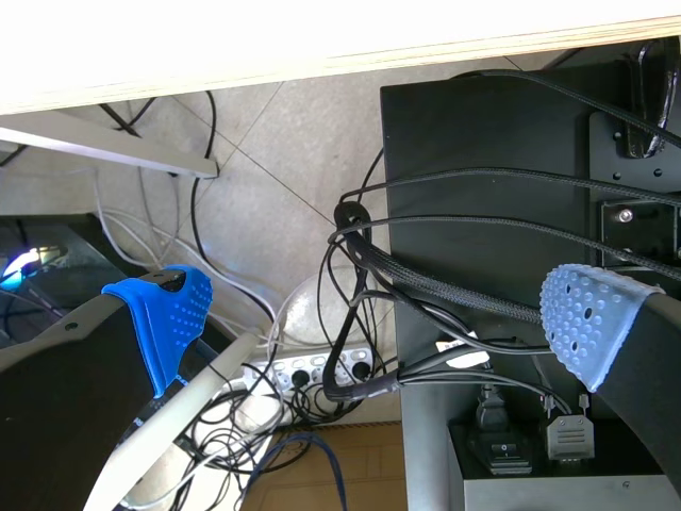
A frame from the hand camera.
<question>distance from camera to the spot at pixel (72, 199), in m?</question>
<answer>Looks like 0.920 m.</answer>
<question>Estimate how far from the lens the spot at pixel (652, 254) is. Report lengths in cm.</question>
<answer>About 32.3 cm.</answer>
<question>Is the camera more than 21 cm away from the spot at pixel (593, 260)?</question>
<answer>Yes</answer>
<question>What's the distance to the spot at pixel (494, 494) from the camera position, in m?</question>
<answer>It's about 0.296 m away.</answer>
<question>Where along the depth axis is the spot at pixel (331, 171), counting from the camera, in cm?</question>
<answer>The depth is 85.7 cm.</answer>
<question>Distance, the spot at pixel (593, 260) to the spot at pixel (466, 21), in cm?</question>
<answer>Just about 29.1 cm.</answer>
